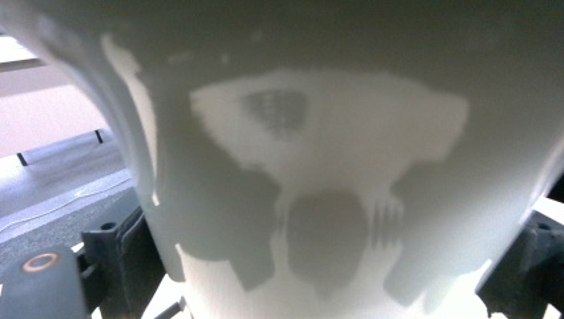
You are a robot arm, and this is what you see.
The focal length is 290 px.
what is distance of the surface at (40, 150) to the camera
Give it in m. Roughly 1.894 m.
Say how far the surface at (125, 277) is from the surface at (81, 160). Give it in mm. 2134 mm or so.
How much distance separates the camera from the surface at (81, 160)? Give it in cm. Around 180.9 cm.
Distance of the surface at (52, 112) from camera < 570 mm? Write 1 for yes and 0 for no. 0
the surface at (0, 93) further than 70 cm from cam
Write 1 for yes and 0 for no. 1
